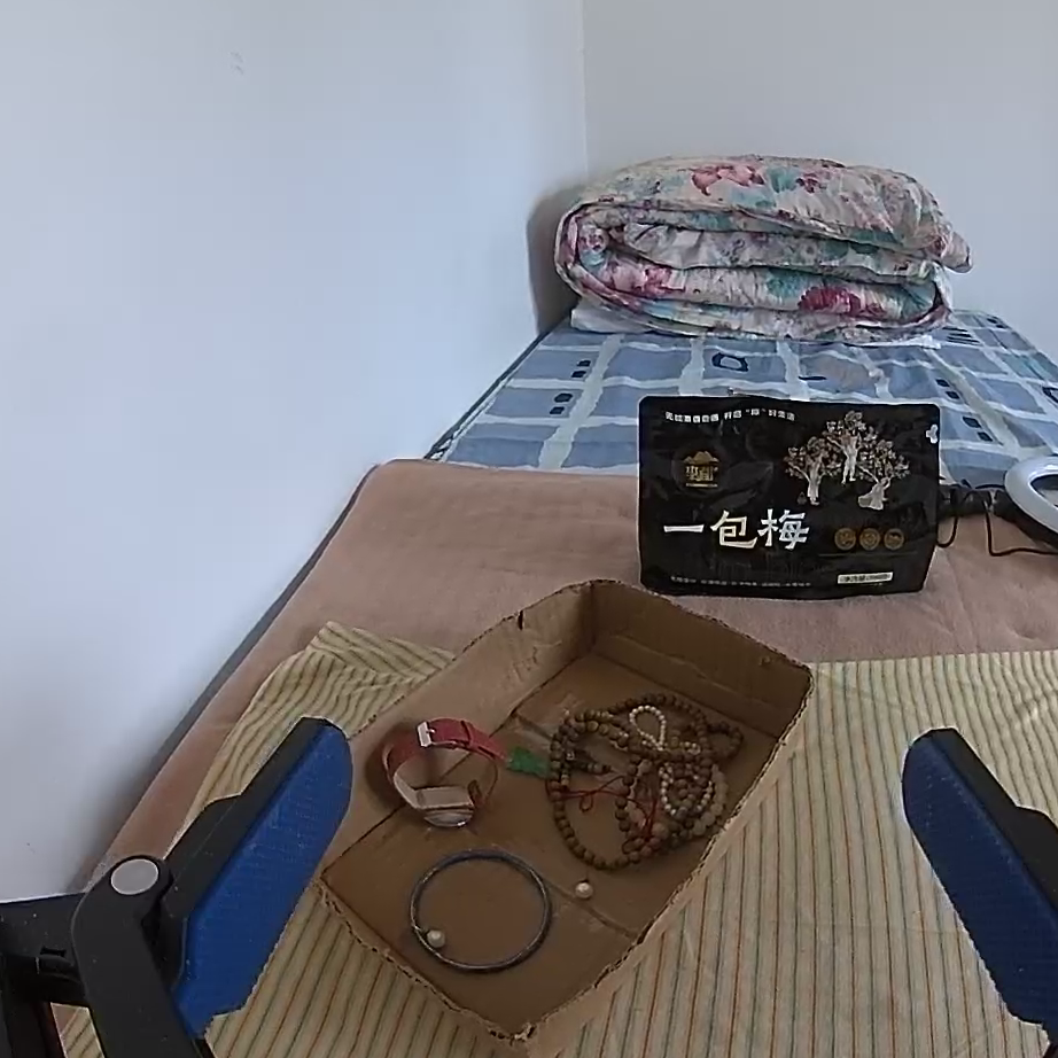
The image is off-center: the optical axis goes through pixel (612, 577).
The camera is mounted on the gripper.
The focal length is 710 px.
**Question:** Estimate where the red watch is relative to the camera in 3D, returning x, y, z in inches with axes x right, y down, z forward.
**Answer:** (-4.0, 5.3, 14.9)

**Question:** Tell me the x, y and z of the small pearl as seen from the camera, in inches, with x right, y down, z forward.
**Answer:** (-0.7, 6.9, 12.4)

